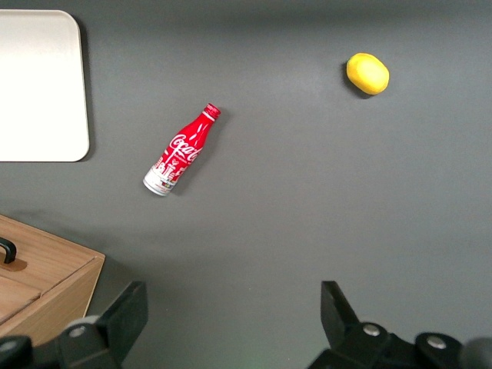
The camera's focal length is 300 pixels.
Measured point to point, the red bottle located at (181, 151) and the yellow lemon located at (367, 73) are 36.0 centimetres apart.
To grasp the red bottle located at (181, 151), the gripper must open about 5.4 centimetres.
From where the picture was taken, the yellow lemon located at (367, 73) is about 52.4 centimetres away.
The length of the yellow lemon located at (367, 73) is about 8.6 centimetres.
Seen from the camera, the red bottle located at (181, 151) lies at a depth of 53.6 centimetres.
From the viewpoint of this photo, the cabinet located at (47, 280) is 47.0 centimetres away.
